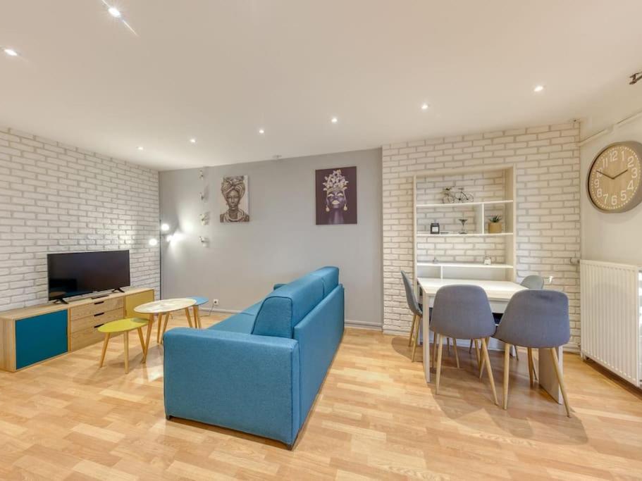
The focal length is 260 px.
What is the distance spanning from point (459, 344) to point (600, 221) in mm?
1913

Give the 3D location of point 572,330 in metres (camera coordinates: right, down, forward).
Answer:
(2.81, 1.02, 3.00)

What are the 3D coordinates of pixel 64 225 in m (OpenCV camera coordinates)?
(-3.29, -0.19, 3.12)

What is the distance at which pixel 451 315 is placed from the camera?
2.18m

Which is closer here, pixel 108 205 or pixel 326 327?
pixel 326 327

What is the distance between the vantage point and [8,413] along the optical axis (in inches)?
71.4

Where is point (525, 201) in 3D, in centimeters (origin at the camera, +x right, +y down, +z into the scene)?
(233, -45, 305)

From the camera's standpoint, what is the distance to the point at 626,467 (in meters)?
1.52

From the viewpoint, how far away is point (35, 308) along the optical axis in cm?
270

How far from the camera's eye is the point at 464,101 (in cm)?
241

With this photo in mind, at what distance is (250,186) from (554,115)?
380 cm

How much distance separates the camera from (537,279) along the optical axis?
265cm

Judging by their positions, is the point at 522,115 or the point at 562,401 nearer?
the point at 562,401

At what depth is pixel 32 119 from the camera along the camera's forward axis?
248cm

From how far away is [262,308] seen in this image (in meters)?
1.74

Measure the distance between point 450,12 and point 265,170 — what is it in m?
3.01

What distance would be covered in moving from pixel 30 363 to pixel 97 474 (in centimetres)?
208

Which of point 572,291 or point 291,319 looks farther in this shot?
point 572,291

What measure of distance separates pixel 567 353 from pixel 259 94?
4.21 meters

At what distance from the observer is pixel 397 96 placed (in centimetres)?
229

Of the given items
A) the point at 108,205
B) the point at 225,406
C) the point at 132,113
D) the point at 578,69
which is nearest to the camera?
the point at 225,406

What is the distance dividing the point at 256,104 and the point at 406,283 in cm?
230

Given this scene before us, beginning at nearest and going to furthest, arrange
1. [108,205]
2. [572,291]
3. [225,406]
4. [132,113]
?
1. [225,406]
2. [132,113]
3. [572,291]
4. [108,205]
